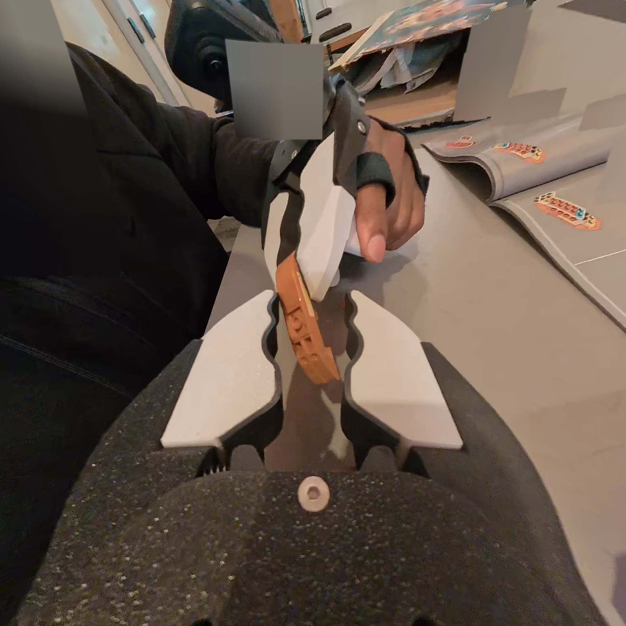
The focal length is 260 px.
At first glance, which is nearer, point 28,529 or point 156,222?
point 28,529

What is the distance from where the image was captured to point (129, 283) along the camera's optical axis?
0.210 metres

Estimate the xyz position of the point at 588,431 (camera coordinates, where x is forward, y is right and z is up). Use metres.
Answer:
(0.140, 0.147, -0.063)

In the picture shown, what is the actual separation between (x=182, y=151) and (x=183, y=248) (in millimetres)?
145

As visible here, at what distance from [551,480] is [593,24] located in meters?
0.664

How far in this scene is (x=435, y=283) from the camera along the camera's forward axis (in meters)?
0.224

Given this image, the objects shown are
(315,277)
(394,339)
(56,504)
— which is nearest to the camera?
(394,339)

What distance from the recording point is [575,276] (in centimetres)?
18.6

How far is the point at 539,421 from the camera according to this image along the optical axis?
14.9 centimetres

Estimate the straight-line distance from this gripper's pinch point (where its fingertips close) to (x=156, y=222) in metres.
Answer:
0.198

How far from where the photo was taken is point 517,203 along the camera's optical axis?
23.0 cm

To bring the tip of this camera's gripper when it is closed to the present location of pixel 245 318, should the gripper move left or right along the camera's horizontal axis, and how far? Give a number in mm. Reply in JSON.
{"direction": "left", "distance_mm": 27}

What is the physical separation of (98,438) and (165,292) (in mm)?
123

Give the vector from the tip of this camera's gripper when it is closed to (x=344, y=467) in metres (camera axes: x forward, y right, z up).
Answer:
(0.022, 0.020, -0.107)

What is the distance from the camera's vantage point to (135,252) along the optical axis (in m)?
0.221

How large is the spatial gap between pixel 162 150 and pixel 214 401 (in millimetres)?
350

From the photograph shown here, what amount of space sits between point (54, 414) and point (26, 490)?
1.51 inches

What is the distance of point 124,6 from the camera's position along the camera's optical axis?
2.257 metres

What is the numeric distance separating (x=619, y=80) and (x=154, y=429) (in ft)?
1.795

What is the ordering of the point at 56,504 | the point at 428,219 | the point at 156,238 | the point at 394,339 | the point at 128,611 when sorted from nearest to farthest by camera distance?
the point at 128,611 → the point at 394,339 → the point at 56,504 → the point at 156,238 → the point at 428,219

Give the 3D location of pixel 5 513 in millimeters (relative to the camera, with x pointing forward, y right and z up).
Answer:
(135, -158, -103)

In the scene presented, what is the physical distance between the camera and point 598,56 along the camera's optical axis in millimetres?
345

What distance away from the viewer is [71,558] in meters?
0.044

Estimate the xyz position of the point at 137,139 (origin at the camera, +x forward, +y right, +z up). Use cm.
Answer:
(25.4, -16.9, 16.7)

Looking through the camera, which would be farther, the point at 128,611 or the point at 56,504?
the point at 56,504

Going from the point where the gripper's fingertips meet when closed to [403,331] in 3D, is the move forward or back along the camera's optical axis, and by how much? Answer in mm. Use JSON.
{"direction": "back", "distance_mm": 45}

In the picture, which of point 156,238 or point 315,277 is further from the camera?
point 156,238
